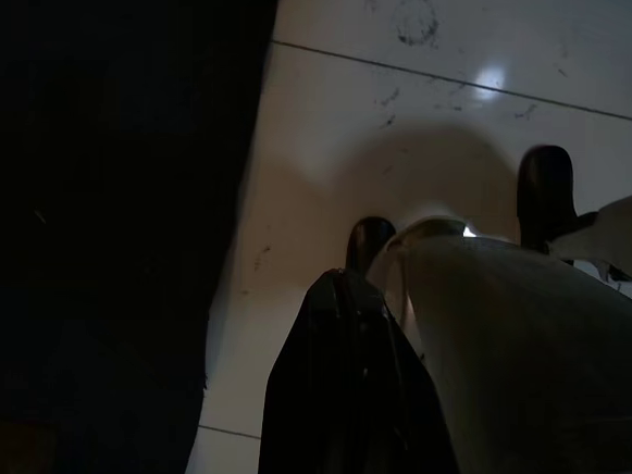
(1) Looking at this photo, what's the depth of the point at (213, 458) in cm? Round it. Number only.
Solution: 61
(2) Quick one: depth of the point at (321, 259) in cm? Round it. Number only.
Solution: 59
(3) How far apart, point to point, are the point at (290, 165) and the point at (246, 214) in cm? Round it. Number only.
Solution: 9
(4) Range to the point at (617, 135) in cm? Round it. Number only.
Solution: 58
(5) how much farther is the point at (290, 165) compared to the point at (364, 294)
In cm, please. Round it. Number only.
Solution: 48
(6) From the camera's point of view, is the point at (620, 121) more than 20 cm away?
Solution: yes
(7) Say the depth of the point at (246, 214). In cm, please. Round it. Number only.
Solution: 57
